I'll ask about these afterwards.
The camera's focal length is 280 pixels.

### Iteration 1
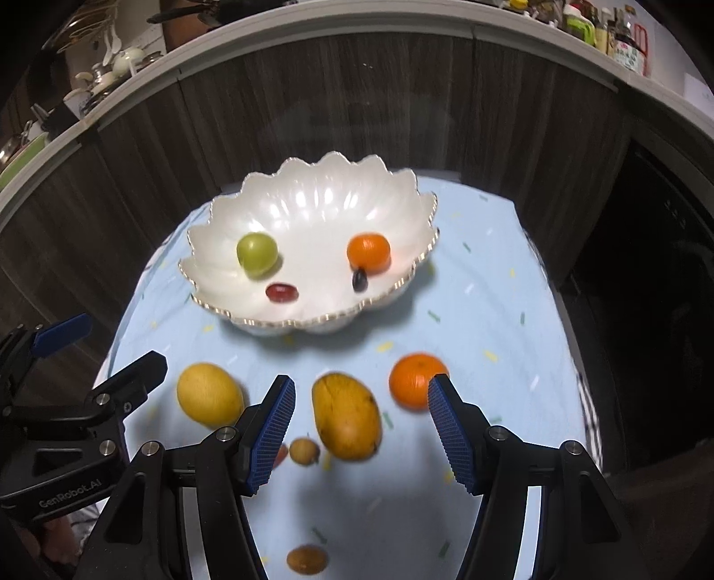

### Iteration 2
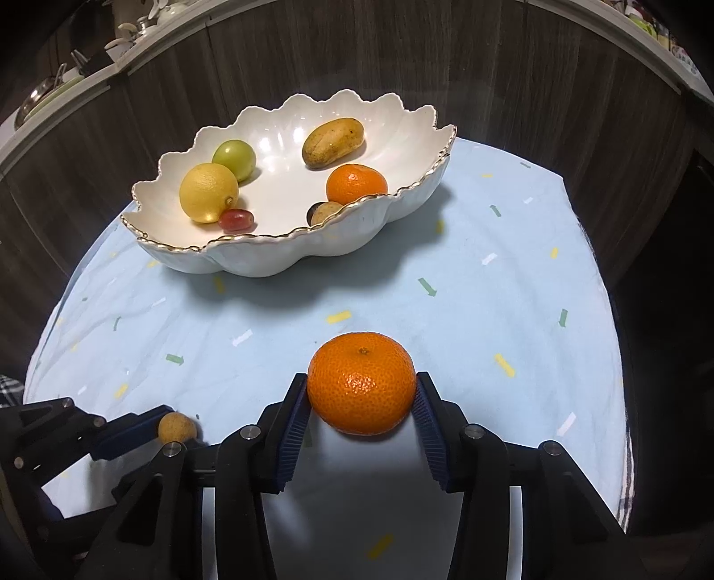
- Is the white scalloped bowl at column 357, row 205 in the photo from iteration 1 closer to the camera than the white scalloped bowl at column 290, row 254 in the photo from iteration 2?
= No.
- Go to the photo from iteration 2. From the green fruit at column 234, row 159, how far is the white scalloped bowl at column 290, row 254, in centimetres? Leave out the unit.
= 17.5
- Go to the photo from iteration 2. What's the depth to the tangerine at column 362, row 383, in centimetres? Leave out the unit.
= 9.9
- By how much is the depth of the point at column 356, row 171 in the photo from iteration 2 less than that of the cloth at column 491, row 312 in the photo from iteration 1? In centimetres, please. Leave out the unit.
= 7.9
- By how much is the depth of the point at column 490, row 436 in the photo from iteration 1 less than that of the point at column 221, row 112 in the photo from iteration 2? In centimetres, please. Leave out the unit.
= 38.5
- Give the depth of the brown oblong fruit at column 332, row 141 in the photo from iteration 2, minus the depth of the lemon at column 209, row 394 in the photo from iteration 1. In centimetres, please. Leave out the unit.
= 5.1
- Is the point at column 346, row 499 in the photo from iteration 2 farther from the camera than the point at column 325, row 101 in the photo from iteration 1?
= No.
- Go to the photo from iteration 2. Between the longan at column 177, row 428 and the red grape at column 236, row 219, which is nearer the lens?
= longan
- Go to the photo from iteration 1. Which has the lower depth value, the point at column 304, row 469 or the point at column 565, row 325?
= point at column 304, row 469
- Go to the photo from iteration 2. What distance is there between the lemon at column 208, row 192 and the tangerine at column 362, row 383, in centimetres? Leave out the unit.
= 19.2
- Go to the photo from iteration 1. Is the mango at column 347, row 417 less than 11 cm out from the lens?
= No.
